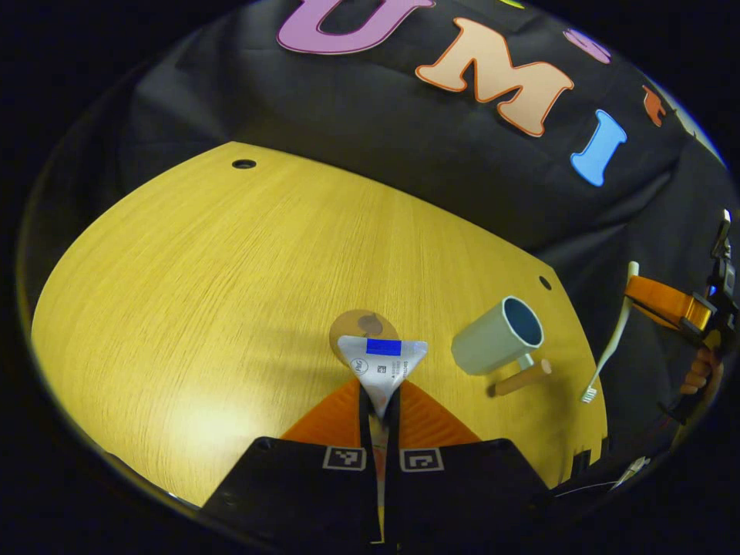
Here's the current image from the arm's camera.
Measured from the camera, the desktop seen at 200,293 is 22.4 cm away.
Measured from the camera, the round coaster seen at 354,327 is 27.2 cm away.
Measured from the camera, the cup seen at 497,336 is 22.6 cm away.
